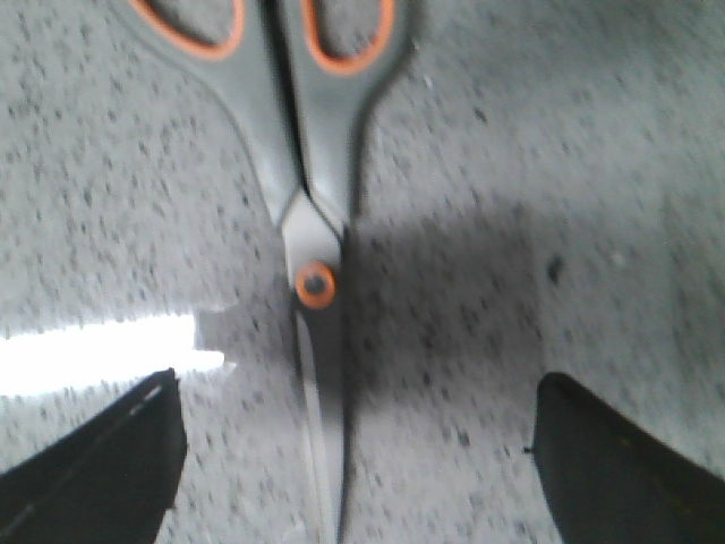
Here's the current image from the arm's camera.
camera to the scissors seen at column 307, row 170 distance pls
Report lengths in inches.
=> 6 in
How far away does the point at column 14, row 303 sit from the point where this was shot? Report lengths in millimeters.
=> 161 mm
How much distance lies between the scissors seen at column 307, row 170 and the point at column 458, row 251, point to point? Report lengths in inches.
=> 2 in
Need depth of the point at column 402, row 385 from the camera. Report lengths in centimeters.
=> 16 cm
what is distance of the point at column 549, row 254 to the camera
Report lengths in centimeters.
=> 16 cm
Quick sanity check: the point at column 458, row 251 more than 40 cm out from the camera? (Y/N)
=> N
